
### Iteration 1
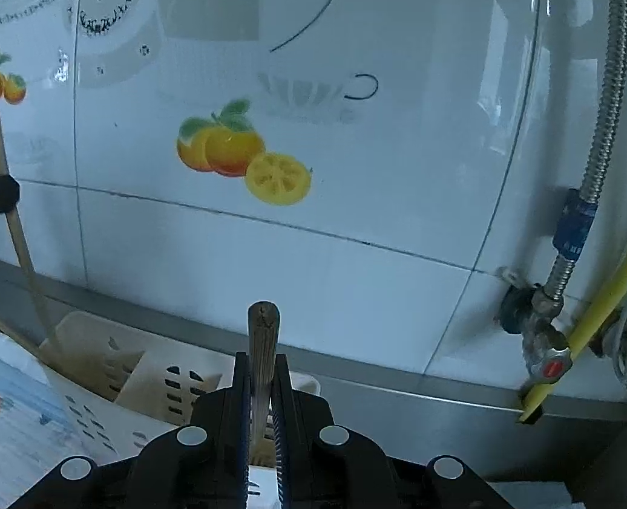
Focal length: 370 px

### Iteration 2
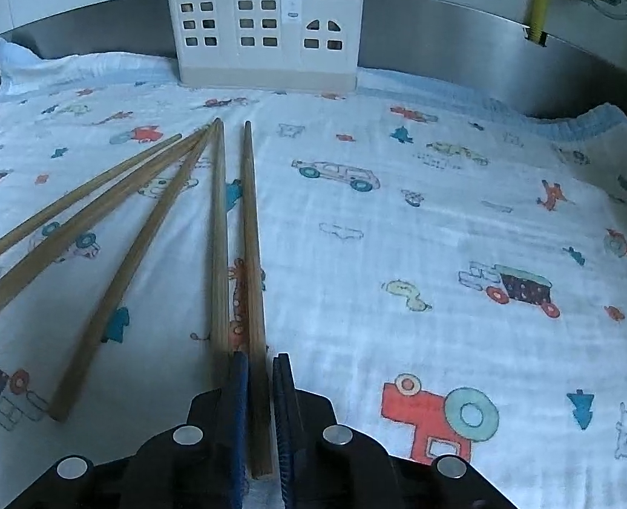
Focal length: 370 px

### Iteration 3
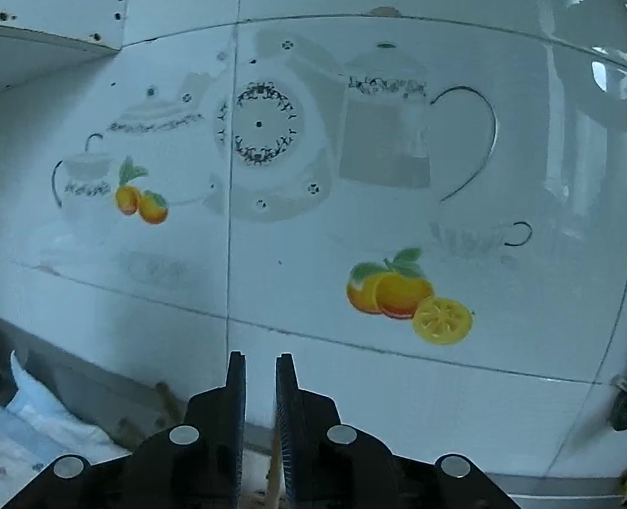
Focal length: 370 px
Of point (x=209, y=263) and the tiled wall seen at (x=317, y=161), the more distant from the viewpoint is point (x=209, y=263).
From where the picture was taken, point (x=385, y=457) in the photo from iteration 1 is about 0.072 m away.
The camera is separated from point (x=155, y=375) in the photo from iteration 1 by 0.255 m.
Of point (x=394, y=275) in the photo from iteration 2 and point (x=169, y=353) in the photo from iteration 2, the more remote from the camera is point (x=394, y=275) in the photo from iteration 2.
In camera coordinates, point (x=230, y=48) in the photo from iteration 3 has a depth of 0.258 m.
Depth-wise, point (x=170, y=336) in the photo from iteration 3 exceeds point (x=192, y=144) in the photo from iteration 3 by 0.051 m.
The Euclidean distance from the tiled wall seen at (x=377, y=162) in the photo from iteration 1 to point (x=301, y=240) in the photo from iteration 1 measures 0.078 m.
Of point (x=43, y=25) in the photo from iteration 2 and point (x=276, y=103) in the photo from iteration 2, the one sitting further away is point (x=43, y=25) in the photo from iteration 2.
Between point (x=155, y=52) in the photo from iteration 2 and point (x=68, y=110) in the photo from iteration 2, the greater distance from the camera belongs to point (x=155, y=52) in the photo from iteration 2.
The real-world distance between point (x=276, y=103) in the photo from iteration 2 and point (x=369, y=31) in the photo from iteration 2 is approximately 0.174 m.
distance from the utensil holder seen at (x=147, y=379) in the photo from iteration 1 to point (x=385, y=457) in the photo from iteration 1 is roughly 0.232 m
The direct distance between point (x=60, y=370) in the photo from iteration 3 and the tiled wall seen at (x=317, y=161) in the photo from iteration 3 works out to 0.408 m.
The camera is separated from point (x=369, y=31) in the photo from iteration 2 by 0.379 m.
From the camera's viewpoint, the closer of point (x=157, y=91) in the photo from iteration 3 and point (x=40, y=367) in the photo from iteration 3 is point (x=157, y=91) in the photo from iteration 3.
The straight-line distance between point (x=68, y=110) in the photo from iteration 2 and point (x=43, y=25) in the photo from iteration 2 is 0.254 m.
